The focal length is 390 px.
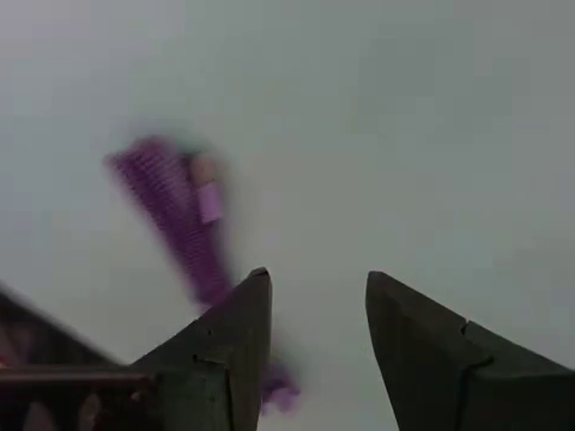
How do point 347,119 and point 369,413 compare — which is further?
point 369,413

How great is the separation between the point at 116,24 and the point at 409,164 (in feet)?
0.40

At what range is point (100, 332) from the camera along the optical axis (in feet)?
0.79

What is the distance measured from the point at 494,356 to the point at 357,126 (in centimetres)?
10.8

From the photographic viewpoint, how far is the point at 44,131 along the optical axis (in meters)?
0.17

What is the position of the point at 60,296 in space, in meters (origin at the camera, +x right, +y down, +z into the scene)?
(-0.134, 0.048, 0.226)

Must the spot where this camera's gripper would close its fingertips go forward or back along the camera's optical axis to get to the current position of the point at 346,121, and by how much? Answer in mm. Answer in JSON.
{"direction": "forward", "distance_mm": 42}

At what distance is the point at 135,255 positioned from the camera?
202 mm

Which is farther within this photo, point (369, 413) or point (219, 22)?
point (369, 413)

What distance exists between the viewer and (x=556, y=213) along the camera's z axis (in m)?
0.16

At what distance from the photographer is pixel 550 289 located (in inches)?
7.20

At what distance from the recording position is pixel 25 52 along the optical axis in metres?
0.15

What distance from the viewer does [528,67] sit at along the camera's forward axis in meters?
0.13

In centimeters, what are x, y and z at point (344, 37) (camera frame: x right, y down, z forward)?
(2.0, -6.2, 13.5)

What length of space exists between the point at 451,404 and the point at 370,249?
0.12 m

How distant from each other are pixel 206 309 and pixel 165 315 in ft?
0.09

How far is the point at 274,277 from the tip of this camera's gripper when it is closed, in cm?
9.3

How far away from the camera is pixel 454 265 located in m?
0.18

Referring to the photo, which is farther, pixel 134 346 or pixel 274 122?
pixel 134 346

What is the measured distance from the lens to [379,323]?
0.09 m

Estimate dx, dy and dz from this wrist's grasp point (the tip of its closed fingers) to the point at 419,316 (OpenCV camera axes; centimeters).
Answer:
(1.6, 0.0, -3.4)

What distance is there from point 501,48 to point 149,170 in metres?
0.14

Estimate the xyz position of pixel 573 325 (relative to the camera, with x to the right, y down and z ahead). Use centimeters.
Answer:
(14.3, 5.5, 19.3)

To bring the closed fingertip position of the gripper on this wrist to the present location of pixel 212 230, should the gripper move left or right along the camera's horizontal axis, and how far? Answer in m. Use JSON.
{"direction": "left", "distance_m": 0.045}

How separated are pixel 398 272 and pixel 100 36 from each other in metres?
0.16
